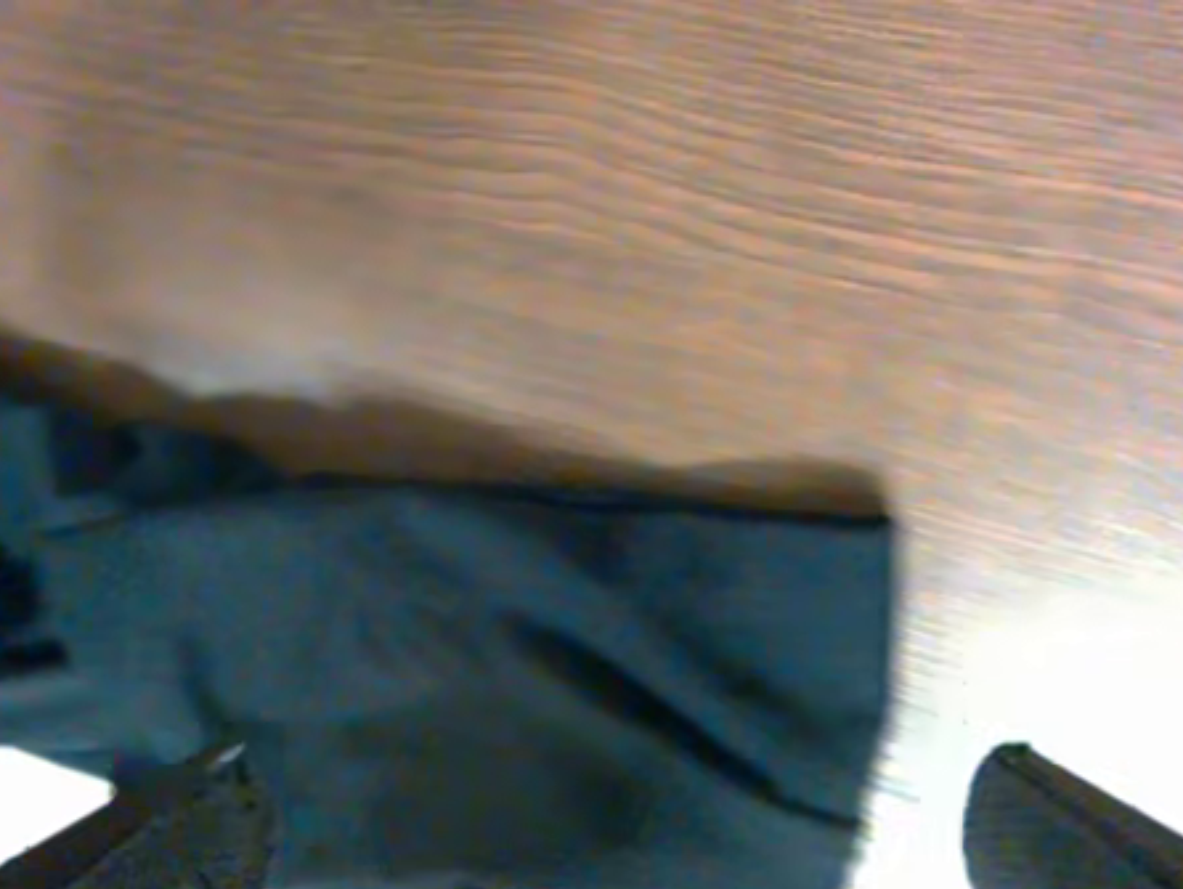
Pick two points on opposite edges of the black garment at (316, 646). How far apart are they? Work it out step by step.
Physical size ≈ 13.6 cm
Edge pixels: (271, 887), (348, 480)
Apparent size = √((348 - 271)² + (887 - 480)²) = 414 px
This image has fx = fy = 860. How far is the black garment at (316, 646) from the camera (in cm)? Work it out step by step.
Depth = focal length × physical size / apparent size = 860 × 13.6 / 414 = 28.3 cm
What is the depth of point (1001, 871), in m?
0.09
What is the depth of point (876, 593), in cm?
25.1
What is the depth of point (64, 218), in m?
0.32
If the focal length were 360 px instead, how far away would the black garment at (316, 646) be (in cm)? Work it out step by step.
Depth = focal length × physical size / apparent size = 360 × 13.6 / 414 = 11.8 cm
